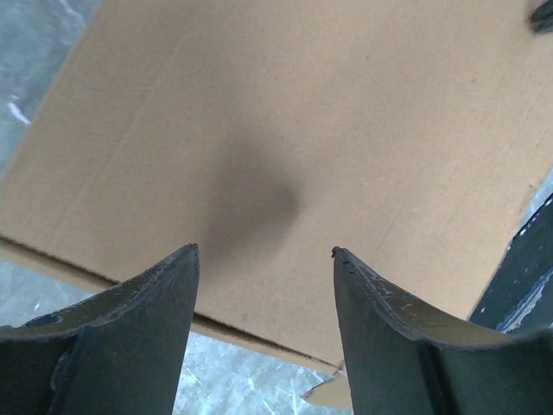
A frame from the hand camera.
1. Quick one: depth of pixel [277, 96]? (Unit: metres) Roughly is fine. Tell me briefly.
Its depth is about 0.16 meters.
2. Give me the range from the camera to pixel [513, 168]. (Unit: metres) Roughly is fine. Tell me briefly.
About 0.22 meters from the camera.
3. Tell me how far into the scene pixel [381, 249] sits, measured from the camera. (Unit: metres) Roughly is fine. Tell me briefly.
The camera is 0.20 meters from pixel [381, 249].
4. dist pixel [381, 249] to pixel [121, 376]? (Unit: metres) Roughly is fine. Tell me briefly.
I'd say 0.15 meters.
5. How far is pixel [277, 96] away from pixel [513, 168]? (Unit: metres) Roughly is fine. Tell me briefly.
Just about 0.15 meters.
